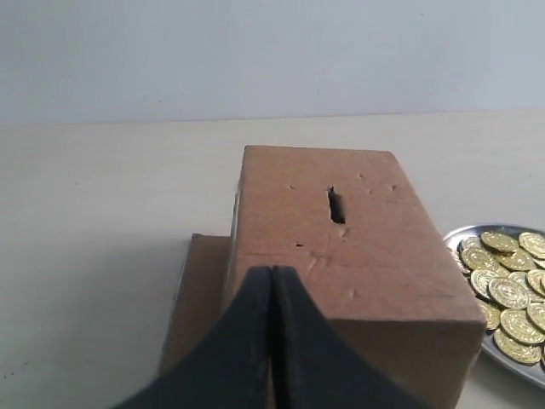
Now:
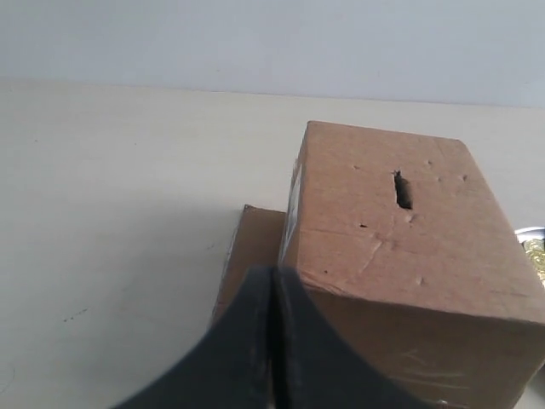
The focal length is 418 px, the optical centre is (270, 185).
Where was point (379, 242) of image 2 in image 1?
[314, 259]
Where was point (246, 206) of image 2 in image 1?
[194, 235]
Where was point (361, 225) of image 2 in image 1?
[297, 244]
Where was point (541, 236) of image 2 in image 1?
[475, 234]
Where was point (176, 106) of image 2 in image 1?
[118, 140]
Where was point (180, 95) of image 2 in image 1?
[122, 128]
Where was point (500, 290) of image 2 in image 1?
[427, 293]
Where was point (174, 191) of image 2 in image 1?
[119, 227]
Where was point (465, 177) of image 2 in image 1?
[394, 187]
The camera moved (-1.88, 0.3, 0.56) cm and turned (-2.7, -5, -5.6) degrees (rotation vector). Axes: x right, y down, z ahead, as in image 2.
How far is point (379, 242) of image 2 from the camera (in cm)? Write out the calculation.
Same point in image 1: (314, 259)
Lens distortion: small
Corrected for the turn = (314, 259) rotated by (2.7, 5, 5.6) degrees = (344, 245)
Parallax in x = 344 - 379 = -35 px
Pixels from centre = 344 - 270 = 74 px
Depth = (focal length * move right - pixels from centre * move ahead) / parallax = (418 * (-1.88) - 74 * 0.56) / (-35) = (-785.84 - 41.44) / (-35) = -827.28 / (-35) = 23.6 cm
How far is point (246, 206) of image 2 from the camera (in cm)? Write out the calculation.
Same point in image 1: (194, 235)
Lens distortion: small
Corrected for the turn = (194, 235) rotated by (2.7, 5, 5.6) degrees = (228, 209)
Parallax in x = 228 - 246 = -18 px
Pixels from centre = 228 - 270 = -42 px
Depth = (focal length * move right - pixels from centre * move ahead) / parallax = (418 * (-1.88) - (-42) * 0.56) / (-18) = (-785.84 - (-23.52)) / (-18) = -762.32 / (-18) = 42.4 cm
